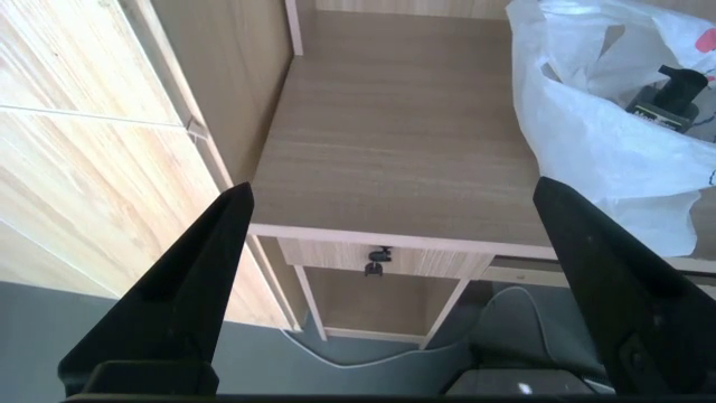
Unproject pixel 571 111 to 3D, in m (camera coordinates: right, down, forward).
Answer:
(0.193, -0.092, 0.334)

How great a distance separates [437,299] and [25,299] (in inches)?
51.98

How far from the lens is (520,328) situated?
108.2cm

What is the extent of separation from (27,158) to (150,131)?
0.221 metres

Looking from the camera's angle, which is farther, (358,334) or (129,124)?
(358,334)

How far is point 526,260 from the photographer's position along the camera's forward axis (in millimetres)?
514

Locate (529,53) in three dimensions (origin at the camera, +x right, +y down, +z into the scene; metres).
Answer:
(0.168, -0.156, 0.361)

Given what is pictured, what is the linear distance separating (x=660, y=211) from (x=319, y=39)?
55.4cm

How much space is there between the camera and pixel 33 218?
63.1 cm

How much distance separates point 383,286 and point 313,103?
617 mm

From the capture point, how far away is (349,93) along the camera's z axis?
0.569 metres

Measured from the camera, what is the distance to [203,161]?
16.38 inches

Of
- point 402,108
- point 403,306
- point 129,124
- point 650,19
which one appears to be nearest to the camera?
point 129,124

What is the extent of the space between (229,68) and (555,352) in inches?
43.17

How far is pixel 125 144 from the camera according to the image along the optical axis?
0.410 m

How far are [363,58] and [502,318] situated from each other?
0.856 meters

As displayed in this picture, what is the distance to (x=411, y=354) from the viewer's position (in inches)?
41.12

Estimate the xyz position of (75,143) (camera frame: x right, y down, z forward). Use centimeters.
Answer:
(-32.7, -7.9, 42.2)

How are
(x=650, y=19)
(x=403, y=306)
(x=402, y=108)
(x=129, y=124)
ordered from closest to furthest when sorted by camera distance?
(x=129, y=124)
(x=650, y=19)
(x=402, y=108)
(x=403, y=306)

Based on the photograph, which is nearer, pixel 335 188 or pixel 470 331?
pixel 335 188

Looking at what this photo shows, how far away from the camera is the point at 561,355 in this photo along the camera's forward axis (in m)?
1.045

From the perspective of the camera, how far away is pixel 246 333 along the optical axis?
3.520ft

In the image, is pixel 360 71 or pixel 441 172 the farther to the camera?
pixel 360 71
